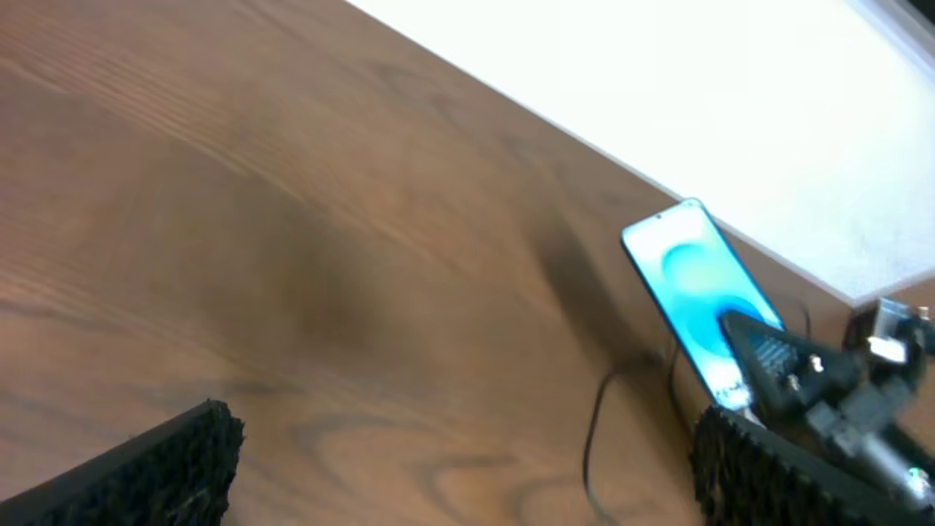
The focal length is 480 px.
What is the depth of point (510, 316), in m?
0.551
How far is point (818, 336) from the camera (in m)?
0.889
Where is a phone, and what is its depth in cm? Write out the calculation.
Location: (699, 282)
Edge pixels: (669, 327), (752, 277)
Span in pixels = sqrt((752 - 669)**2 + (327 - 277)**2) = 97 px
Real span ~ 7.5 cm
Distance = focal length * real span / span in pixels = 480 * 7.5 / 97 = 37.1 cm
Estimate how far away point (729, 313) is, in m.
0.350
